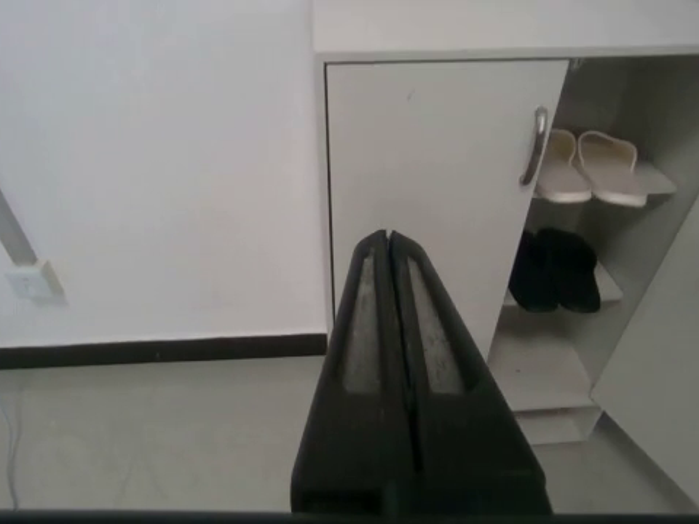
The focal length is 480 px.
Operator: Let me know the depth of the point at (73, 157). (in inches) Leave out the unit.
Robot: 29.0
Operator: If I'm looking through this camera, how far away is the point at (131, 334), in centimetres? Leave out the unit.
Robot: 98.7
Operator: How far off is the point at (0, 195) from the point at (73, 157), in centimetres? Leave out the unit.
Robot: 15.1
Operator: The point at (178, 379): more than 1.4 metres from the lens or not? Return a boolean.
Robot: false
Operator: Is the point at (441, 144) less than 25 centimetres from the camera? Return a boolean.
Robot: false
